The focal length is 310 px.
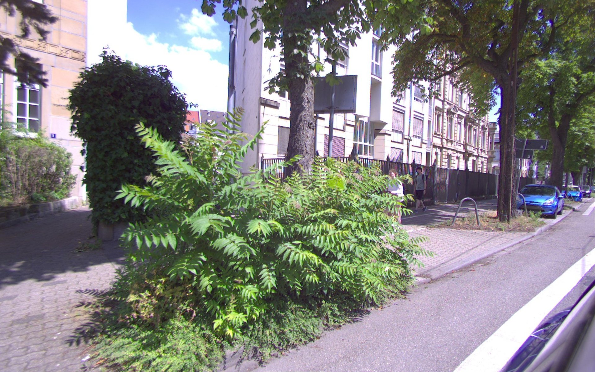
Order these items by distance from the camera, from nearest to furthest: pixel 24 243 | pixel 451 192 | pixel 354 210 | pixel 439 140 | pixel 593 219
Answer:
pixel 354 210, pixel 24 243, pixel 593 219, pixel 451 192, pixel 439 140

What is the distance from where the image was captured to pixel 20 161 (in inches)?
305

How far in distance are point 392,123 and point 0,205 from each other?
76.3 feet

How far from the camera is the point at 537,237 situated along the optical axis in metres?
8.55

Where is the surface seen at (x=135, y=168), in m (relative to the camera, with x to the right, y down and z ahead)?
(-2.83, -0.24, 5.51)

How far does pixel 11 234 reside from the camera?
19.2 feet

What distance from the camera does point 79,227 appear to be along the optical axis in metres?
6.71

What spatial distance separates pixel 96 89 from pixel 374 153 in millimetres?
21071

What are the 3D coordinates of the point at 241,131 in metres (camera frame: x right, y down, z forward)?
(-0.43, -0.40, 2.53)

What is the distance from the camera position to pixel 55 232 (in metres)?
6.17

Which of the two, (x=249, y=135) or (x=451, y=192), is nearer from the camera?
(x=249, y=135)

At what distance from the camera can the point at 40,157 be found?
314 inches

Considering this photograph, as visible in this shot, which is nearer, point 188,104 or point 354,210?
point 354,210

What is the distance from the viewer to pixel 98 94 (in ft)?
16.9

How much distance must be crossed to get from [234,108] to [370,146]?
23.1 metres

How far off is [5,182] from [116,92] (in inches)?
219

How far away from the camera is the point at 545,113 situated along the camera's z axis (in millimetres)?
18823

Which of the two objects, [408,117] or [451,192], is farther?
[408,117]

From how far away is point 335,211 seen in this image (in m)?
3.77

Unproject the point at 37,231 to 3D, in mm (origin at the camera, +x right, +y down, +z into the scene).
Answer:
(-5155, 940, 6201)

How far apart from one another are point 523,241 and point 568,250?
1.08m

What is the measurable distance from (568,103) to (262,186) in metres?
20.6

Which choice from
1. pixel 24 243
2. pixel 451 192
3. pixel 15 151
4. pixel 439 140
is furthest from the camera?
pixel 439 140
